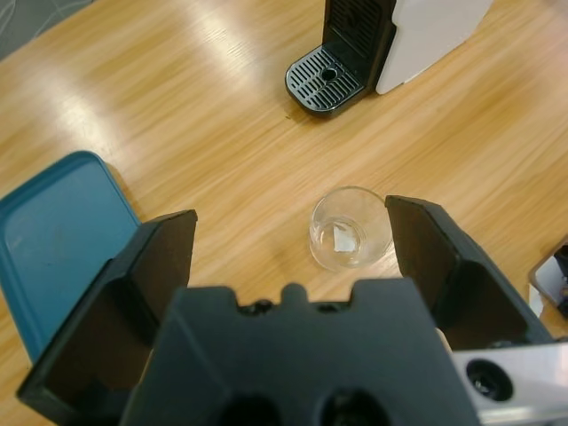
From this vantage point, how far off is the tumbler at 349,228?

30.8 centimetres

Range to the spot at pixel 86,363?

6.1 centimetres

I'd like the distance from the camera to the tray at 53,240.

31.3 centimetres

what's the real distance the tumbler at 349,228 to the tray at 53,240

35.4 centimetres

Would you say the spot at pixel 453,295 is behind the spot at pixel 211,93, depth-wise, from the camera's view? (yes/no)

no

what is the distance from camera to the spot at pixel 397,96 minus the distance to the spot at pixel 493,307

27.8 centimetres

How far away does the spot at pixel 13,358 sit from the point where this was shot?

28.3 centimetres

What's the depth of the spot at pixel 358,130 in this frame?

33.7 centimetres

